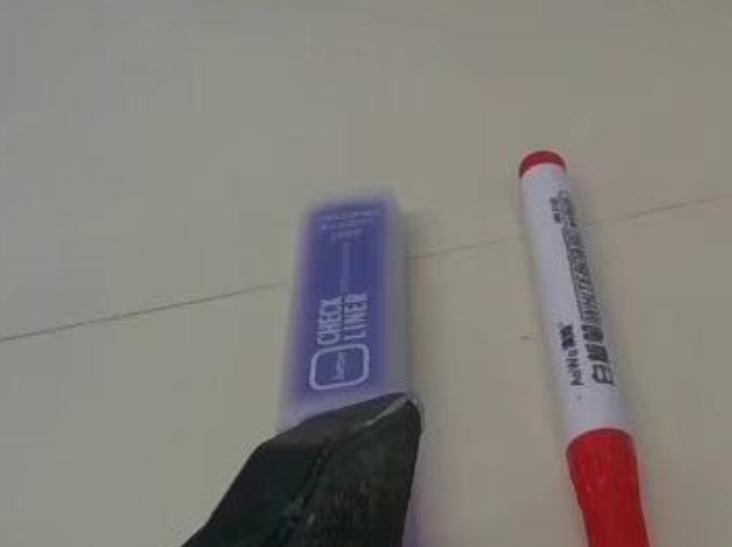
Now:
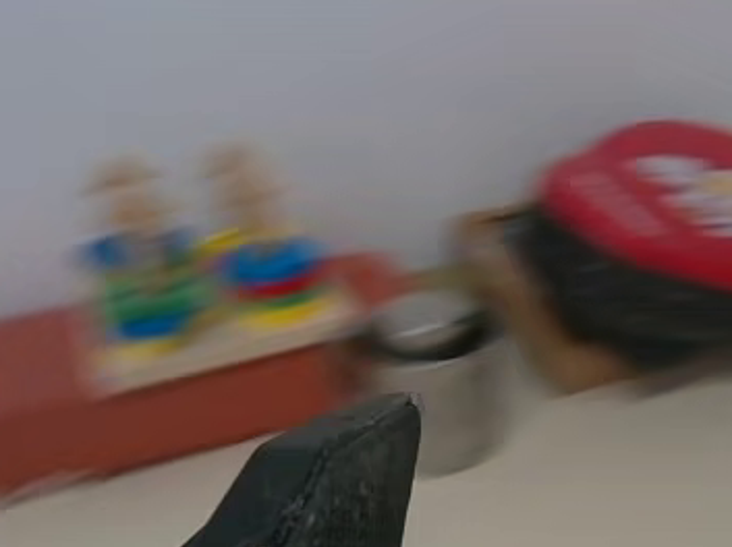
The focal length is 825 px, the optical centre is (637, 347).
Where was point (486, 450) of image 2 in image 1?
out of view
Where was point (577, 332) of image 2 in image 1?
out of view
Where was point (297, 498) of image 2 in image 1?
on the gripper
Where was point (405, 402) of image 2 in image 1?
on the gripper
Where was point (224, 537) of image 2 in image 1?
on the gripper
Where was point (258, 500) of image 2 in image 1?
on the gripper
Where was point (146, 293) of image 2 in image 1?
out of view
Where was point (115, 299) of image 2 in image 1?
out of view
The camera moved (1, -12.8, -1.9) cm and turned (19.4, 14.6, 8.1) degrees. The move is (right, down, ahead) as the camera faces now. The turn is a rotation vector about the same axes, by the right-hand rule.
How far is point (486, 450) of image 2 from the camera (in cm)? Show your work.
Match in image 1: out of view, so can't triangulate
Depth by eye ≈ 45.9 cm
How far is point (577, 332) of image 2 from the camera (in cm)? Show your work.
Match in image 1: out of view, so can't triangulate
Depth by eye ≈ 51.9 cm
